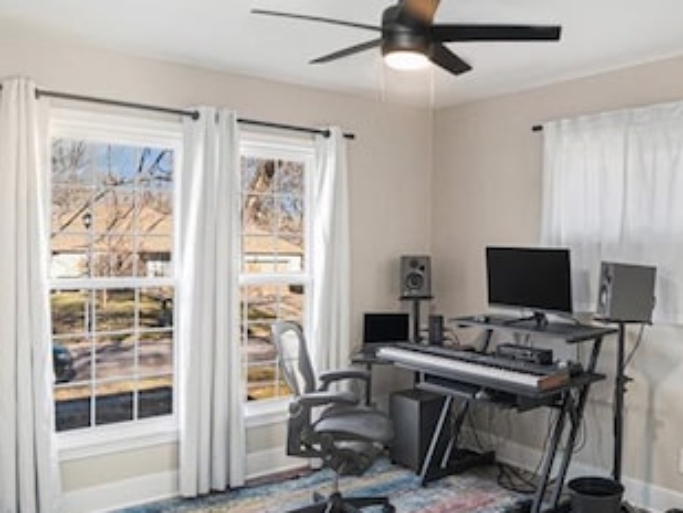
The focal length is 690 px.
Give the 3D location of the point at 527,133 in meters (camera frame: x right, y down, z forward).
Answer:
(1.18, -0.77, 4.25)

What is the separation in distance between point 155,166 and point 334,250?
3.74 ft

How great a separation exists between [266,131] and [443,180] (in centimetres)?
132

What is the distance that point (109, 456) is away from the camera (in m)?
3.87

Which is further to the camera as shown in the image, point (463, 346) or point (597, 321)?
point (463, 346)

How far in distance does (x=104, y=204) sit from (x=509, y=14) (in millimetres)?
2377

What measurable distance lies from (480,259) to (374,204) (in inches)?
32.3

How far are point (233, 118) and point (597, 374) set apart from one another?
8.14ft

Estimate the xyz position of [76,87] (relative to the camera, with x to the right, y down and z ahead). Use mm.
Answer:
(-1285, -835, 3764)

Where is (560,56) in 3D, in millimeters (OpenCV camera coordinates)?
(1167, -1062, 3559)

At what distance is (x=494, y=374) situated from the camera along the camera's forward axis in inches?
132

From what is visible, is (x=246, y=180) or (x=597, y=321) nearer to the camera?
(x=597, y=321)

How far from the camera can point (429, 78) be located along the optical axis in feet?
13.8

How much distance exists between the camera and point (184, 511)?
3.76 m

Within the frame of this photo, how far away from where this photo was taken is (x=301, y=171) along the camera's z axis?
15.1ft

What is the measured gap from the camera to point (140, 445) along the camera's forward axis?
12.9ft

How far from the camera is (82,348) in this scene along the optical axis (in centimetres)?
396

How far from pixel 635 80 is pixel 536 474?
7.85 ft

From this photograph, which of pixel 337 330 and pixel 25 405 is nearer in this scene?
pixel 25 405

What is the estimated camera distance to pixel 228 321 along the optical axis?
4051 mm

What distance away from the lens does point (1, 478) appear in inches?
137
